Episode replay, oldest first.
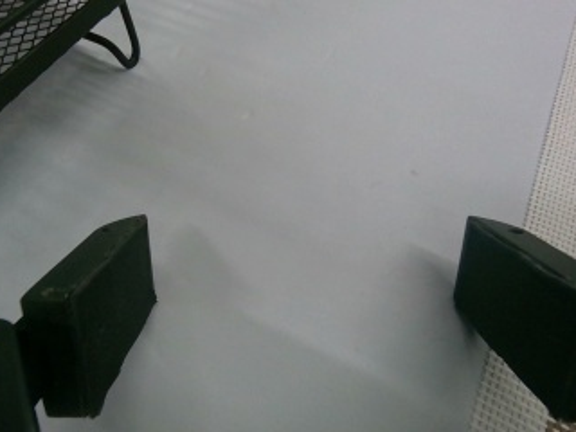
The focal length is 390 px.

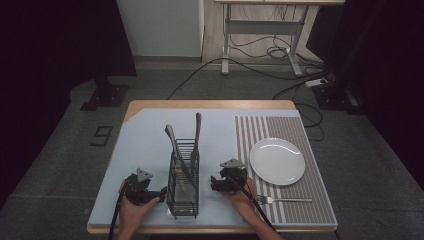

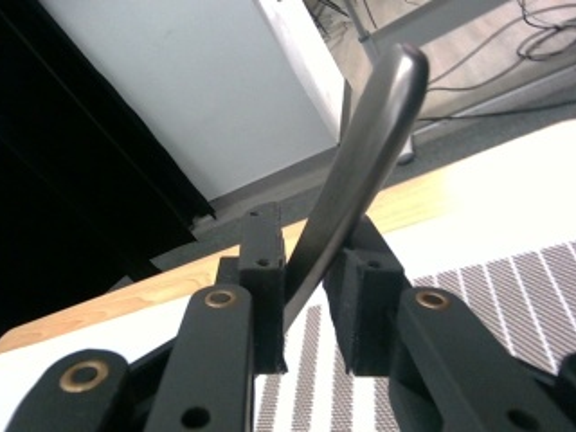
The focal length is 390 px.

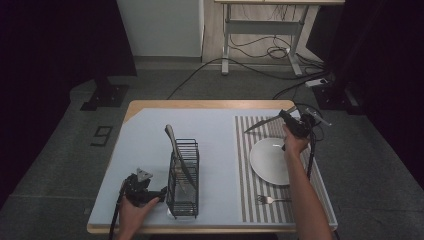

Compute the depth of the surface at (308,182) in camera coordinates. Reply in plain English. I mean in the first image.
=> 4.7 inches from the camera.
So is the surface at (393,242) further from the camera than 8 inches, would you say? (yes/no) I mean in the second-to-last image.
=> yes
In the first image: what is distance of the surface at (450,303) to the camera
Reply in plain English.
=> Maybe 4.1 inches.
